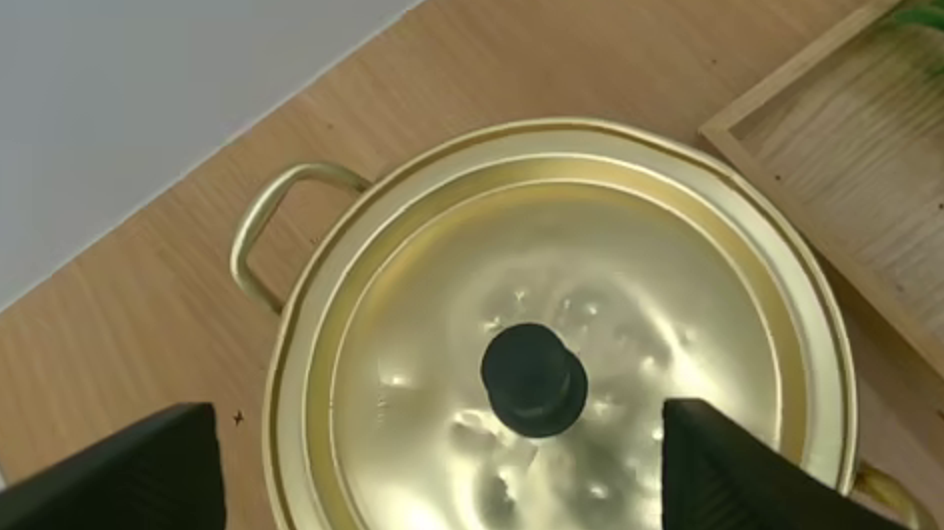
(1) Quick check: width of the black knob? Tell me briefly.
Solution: The black knob: about 3.1 centimeters.
